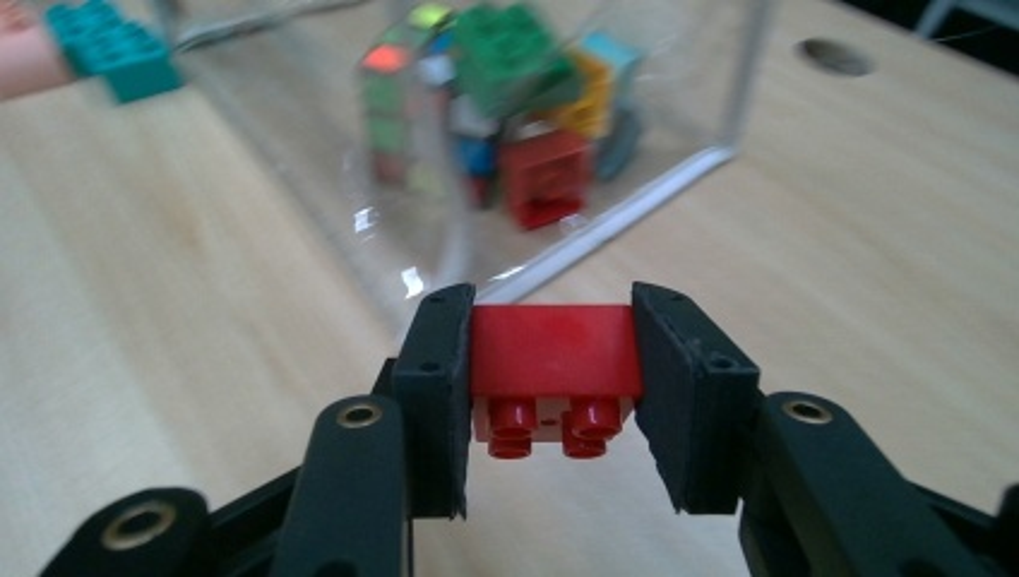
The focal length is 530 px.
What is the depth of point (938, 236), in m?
0.251
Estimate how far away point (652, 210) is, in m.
0.243
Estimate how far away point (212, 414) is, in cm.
16.7
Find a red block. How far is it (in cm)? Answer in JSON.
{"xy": [556, 388], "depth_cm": 8.8}
